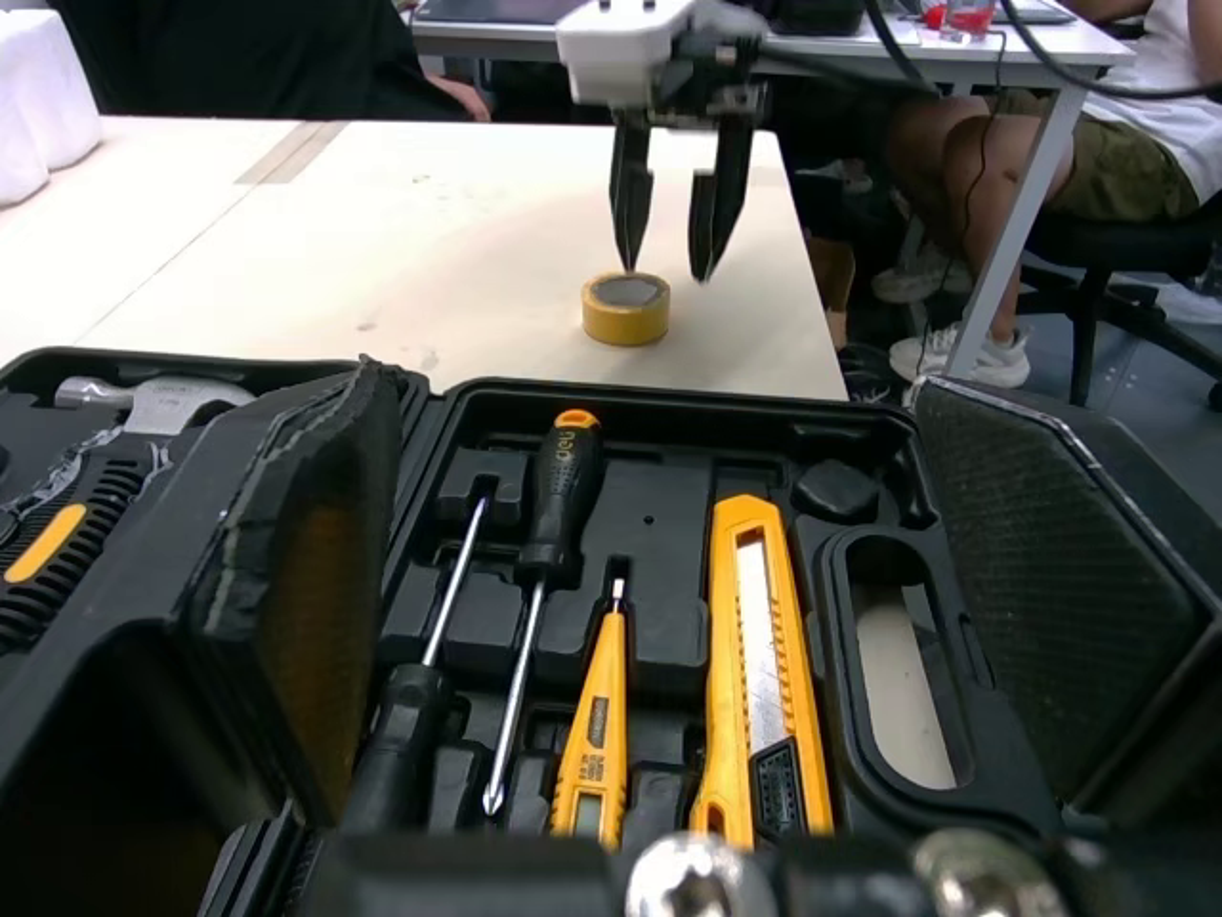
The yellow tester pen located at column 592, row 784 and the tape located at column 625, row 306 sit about 24.4 centimeters from each other.
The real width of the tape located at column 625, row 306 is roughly 4.2 centimeters.
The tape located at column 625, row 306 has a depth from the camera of 37.4 centimeters.
